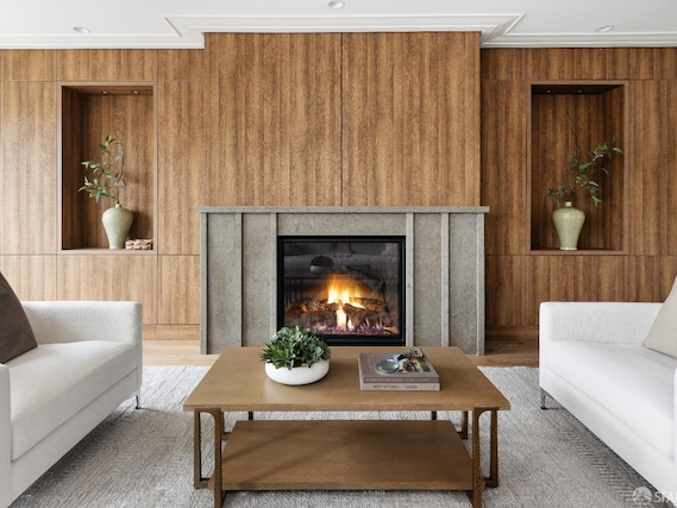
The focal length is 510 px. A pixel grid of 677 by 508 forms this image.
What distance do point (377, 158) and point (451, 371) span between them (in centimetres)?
225

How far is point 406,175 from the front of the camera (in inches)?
155

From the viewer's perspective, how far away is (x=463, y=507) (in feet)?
5.79

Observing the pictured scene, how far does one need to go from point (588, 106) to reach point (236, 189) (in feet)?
10.6

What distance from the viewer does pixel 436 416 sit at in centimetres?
239

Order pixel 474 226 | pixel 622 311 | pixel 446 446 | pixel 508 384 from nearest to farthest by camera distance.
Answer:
1. pixel 446 446
2. pixel 622 311
3. pixel 508 384
4. pixel 474 226

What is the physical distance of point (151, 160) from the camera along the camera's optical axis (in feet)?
15.1

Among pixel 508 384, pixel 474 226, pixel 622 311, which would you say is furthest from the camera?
pixel 474 226

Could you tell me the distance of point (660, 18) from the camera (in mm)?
3776

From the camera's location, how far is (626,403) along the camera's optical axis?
6.17ft

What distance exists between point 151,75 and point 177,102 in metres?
0.34

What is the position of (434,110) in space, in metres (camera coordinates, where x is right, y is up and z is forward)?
(0.75, 1.12, 3.94)

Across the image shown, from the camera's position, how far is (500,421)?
253cm

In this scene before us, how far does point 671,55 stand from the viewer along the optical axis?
14.0ft

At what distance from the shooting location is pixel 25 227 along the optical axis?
14.0 feet

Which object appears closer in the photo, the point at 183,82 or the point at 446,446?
the point at 446,446

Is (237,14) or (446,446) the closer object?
(446,446)

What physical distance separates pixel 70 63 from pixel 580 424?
458 cm

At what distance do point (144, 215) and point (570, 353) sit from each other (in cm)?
374

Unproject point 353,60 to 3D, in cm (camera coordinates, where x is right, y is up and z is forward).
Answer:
(12, 151, 393)

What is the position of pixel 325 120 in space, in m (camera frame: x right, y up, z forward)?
(-0.10, 1.04, 3.94)

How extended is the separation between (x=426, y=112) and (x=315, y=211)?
3.79 ft
